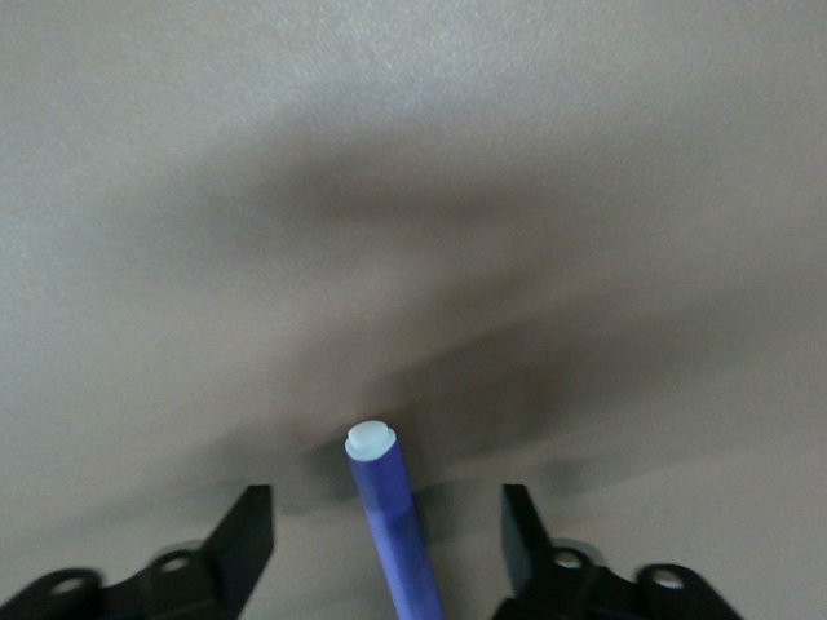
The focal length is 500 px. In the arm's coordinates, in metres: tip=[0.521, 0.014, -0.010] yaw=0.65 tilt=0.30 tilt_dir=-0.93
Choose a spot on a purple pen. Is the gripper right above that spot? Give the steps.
Purple pen: at (396, 523)
Going straight down, the gripper lands at: (386, 504)
Error right in the image ≈ 0.004 m
Error up in the image ≈ 0.005 m (measured parallel to the ground, though from here the point appears below the landing spot)
Image right, in the arm's axes = (cos(yaw), sin(yaw)) = (cos(0.65), sin(0.65)) = (0.796, 0.605)
Image up, in the arm's axes = (-sin(yaw), cos(yaw)) = (-0.605, 0.796)
Move = error right * image right + error up * image up = 0.004 * (0.796, 0.605) + 0.005 * (-0.605, 0.796) = (0.000, 0.006) m
New position = tip + move = (0.521, 0.014) + (0.000, 0.006) = (0.521, 0.020) m
Length of the move = sqrt(0.000^2 + 0.006^2) = 0.006 m
Lined up (within 0.02 m)? 0.006 < 0.02, so yes
